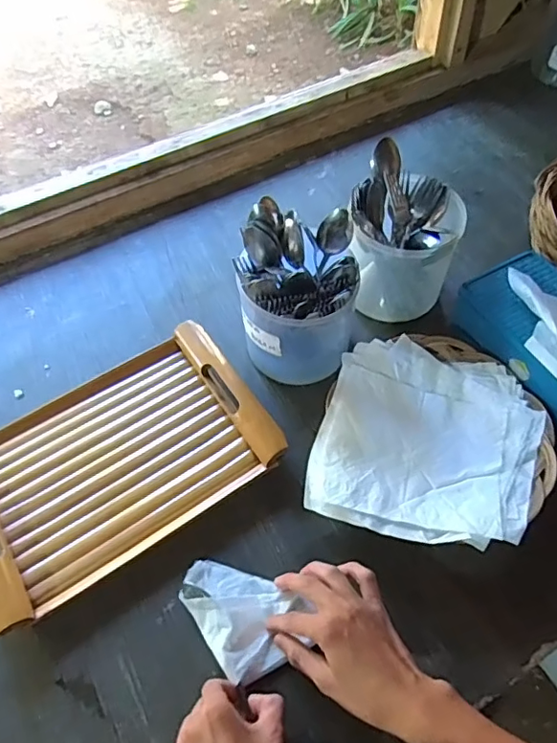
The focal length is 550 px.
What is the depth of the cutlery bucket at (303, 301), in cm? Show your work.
Opposite edges: (291, 210), (291, 385)
Real size ≈ 21.0 cm
Apparent size = 385 − 210 = 175 px
Depth = focal length × real size ÷ apparent size = 550 × 21.0 ÷ 175 = 66.0 cm
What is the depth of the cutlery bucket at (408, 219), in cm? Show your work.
Opposite edges: (390, 137), (390, 323)
Real size ≈ 24.6 cm
Apparent size = 323 − 137 = 186 px
Depth = focal length × real size ÷ apparent size = 550 × 24.6 ÷ 186 = 72.7 cm
